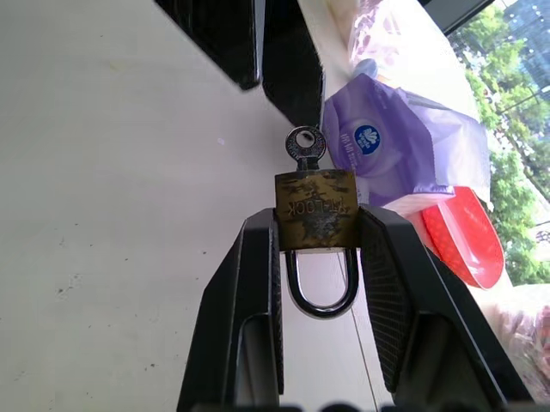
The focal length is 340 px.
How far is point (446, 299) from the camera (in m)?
0.061
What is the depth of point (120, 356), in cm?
15.8
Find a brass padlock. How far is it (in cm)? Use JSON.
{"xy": [315, 210], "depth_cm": 9.6}
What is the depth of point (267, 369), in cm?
6.5
